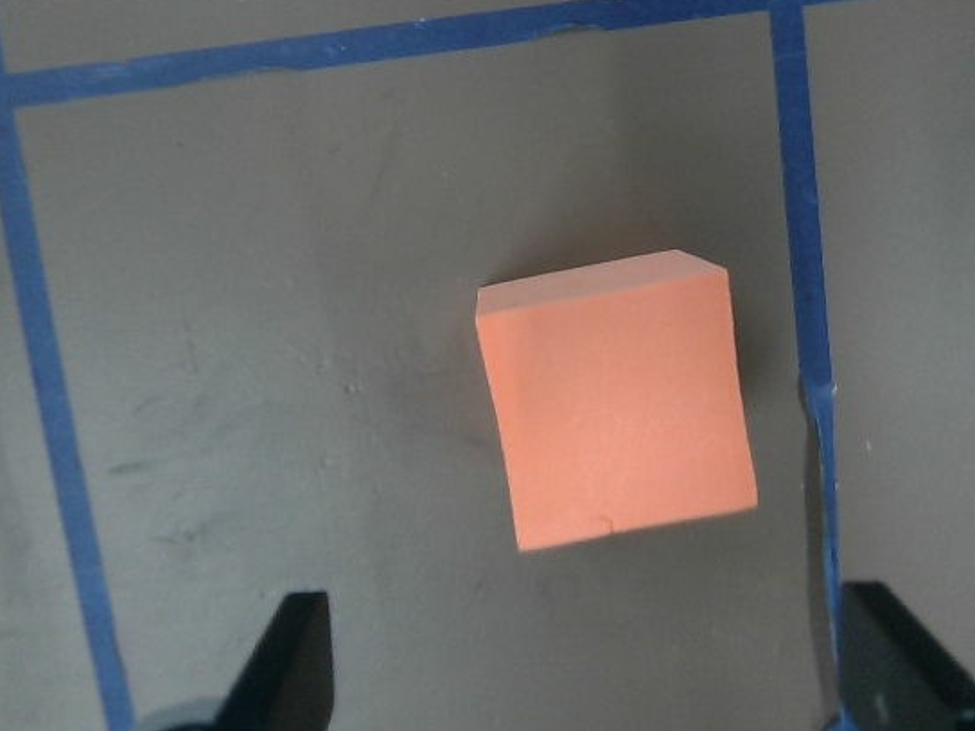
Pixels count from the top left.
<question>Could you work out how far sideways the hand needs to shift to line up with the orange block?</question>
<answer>0.5 inches to the right</answer>
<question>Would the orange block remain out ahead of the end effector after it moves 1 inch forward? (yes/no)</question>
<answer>yes</answer>
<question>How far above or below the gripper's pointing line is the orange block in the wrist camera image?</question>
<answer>1.2 inches up</answer>
